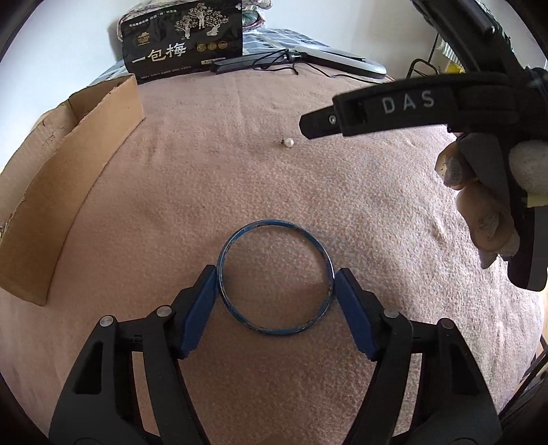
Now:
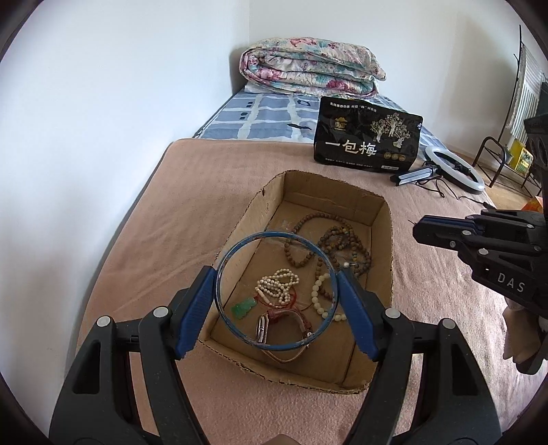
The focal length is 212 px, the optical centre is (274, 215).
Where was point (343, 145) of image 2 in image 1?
[148, 57]
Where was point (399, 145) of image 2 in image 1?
[215, 33]
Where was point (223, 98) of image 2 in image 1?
[101, 67]
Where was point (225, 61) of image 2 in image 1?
[102, 33]
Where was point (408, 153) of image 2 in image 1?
[228, 37]
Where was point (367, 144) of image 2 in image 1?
[174, 45]
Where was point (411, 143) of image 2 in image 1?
[230, 25]
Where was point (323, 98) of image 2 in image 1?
[122, 25]
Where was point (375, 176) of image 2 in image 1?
[195, 74]
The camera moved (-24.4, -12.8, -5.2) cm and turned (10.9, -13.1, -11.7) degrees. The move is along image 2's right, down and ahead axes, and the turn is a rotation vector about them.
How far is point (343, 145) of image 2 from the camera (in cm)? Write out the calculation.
Same point in image 1: (148, 57)
Lens distortion: too large to triangulate
Depth by eye ≈ 40.1 cm
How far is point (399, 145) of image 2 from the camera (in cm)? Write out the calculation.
Same point in image 1: (215, 33)
Lens distortion: too large to triangulate
Depth by eye ≈ 38.1 cm
